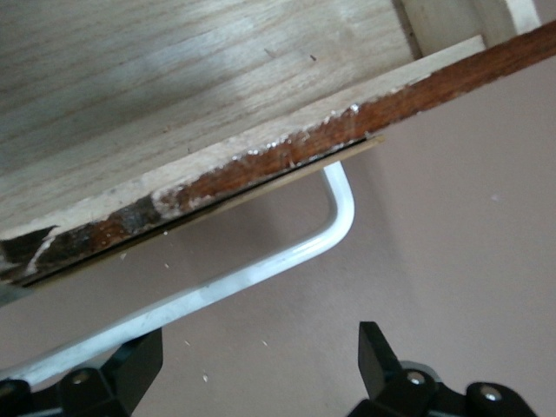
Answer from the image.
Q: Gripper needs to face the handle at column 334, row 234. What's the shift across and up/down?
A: You'd go 3.3 centimetres to the right and 5.5 centimetres up.
